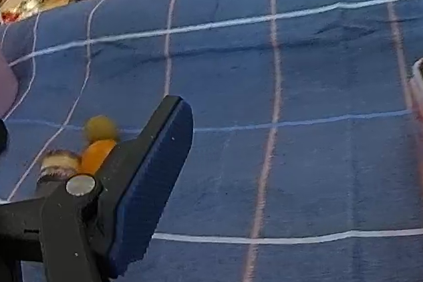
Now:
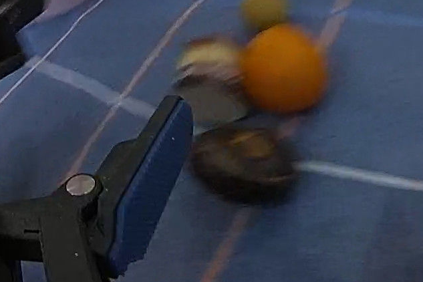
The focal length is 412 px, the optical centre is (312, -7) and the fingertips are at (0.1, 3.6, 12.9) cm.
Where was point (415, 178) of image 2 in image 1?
[198, 235]
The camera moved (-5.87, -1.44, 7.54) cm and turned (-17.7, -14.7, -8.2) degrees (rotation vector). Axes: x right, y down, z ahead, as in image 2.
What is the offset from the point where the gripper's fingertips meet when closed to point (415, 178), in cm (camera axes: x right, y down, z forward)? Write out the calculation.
Match in image 1: (198, 235)
Lens distortion: too large to triangulate
Depth by eye ≈ 14.2 cm
Right of the camera ≈ 3.9 cm
Down from the camera ≈ 7.0 cm
From the fingertips = (right, down, depth) − fingertips = (3.9, 7.0, 14.2) − (0.1, 3.6, 12.9) = (3.8, 3.4, 1.3) cm
If I closed now, would that point be between the fingertips? no
